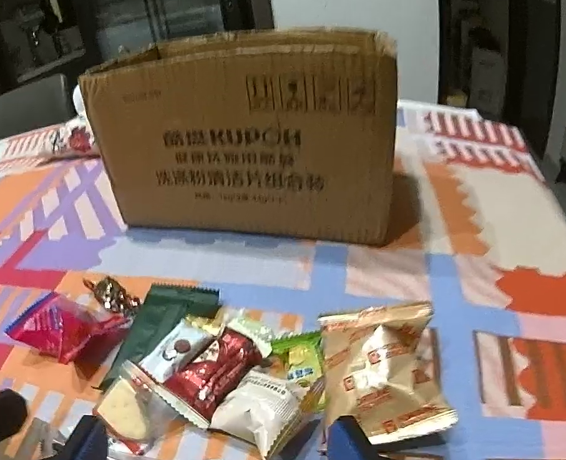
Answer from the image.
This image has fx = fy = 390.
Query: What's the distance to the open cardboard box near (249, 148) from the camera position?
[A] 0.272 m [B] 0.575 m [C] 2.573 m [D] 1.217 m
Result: A
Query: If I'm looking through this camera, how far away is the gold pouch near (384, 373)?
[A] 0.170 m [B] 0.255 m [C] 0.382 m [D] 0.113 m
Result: A
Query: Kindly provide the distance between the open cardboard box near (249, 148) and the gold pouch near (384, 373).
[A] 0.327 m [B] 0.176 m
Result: B
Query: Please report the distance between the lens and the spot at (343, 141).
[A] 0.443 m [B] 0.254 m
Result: B
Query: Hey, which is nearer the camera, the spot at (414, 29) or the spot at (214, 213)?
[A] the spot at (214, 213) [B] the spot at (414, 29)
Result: A
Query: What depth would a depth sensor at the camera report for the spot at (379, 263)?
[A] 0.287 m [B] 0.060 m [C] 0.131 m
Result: A
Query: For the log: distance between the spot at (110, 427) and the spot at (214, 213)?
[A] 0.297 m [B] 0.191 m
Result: B
